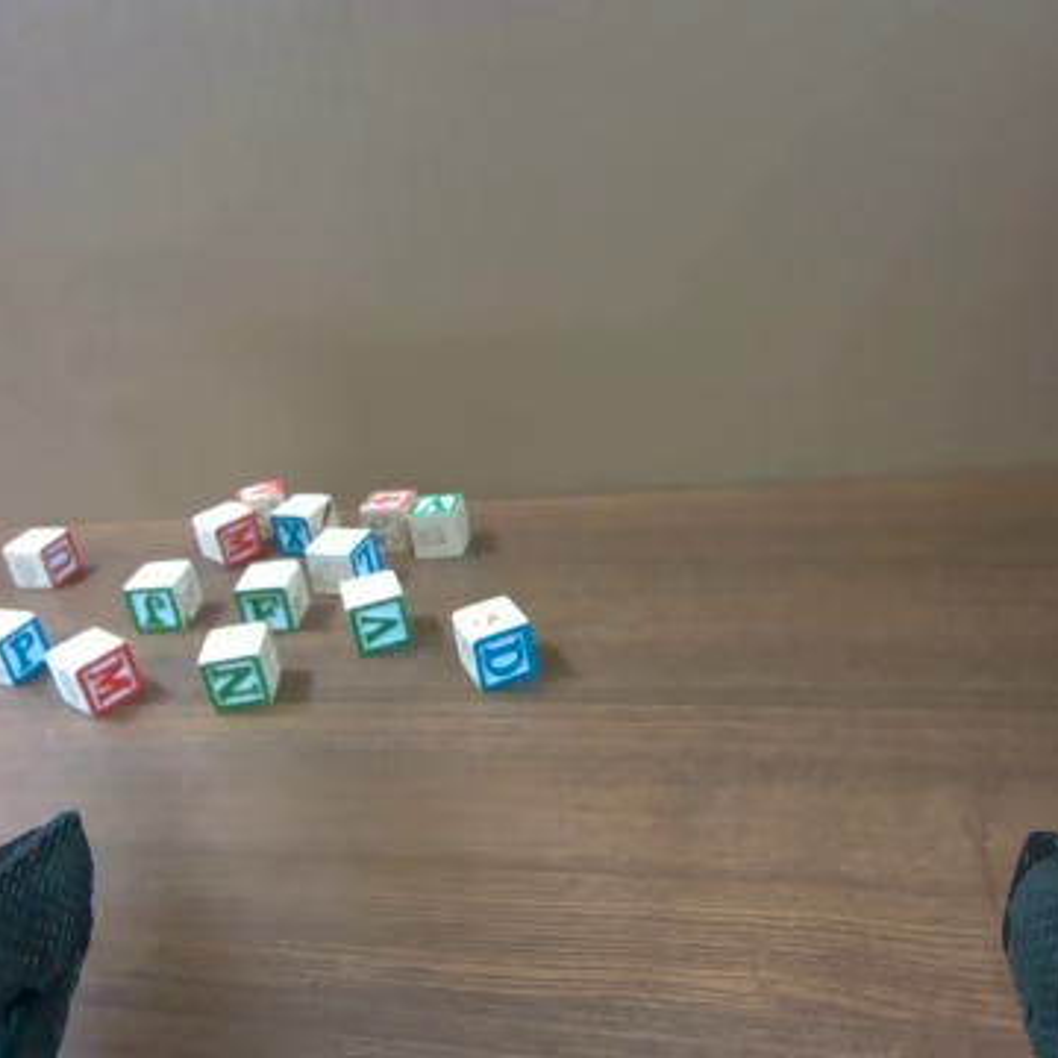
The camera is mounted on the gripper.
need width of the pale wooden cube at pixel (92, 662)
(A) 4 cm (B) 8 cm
A
